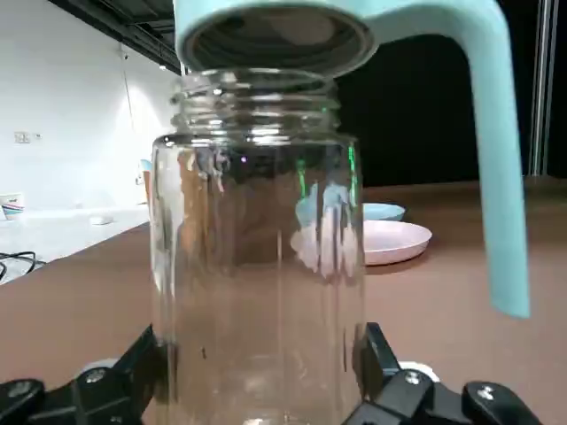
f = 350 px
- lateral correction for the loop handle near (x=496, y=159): Right 0.064 m.
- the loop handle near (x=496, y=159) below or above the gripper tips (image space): Above.
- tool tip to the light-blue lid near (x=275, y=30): 0.120 m.
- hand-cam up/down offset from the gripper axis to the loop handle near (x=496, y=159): Up 0.074 m.
